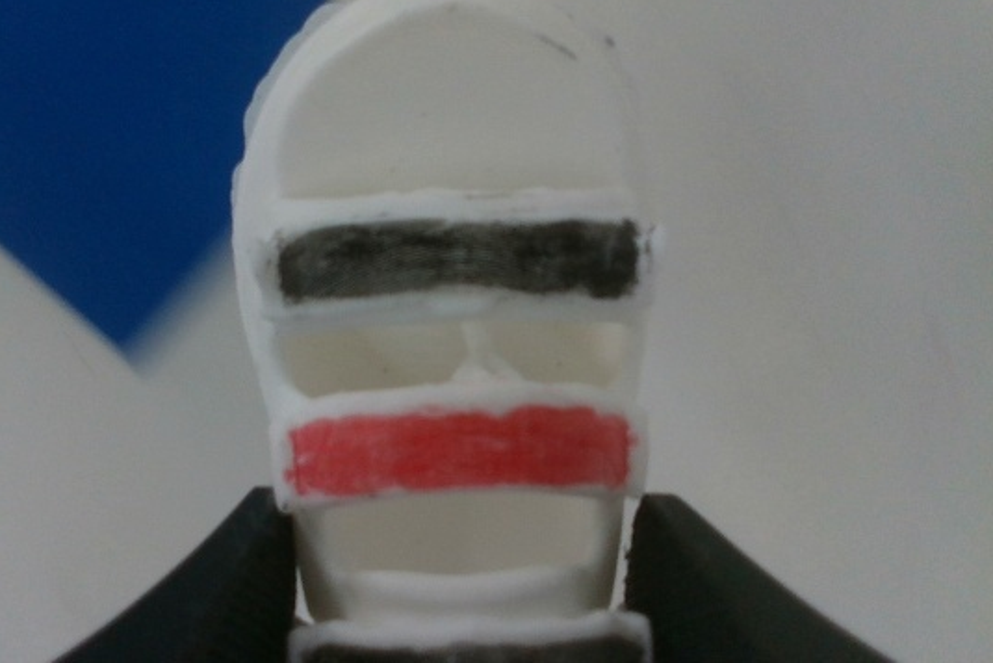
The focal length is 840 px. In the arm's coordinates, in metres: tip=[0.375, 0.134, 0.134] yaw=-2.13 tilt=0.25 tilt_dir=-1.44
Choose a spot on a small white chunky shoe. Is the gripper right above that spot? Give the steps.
Small white chunky shoe: at (451, 348)
Where the gripper would land: (453, 559)
Gap right in the picture: about -0.005 m
Gap up in the picture: about 0.035 m
Picture right, in the arm's axes = (cos(yaw), sin(yaw)) = (cos(-2.13), sin(-2.13)) = (-0.531, -0.848)
Picture up, in the arm's axes = (-sin(yaw), cos(yaw)) = (0.848, -0.531)
Move = gap right * picture right + gap up * picture up = -0.005 * (-0.531, -0.848) + 0.035 * (0.848, -0.531) = (0.032, -0.014) m
New position = tip + move = (0.375, 0.134) + (0.032, -0.014) = (0.407, 0.120) m
Length of the move = sqrt(0.032^2 + (-0.014)^2) = 0.035 m
Lined up (within 0.02 m)? 0.035 >= 0.02, so no
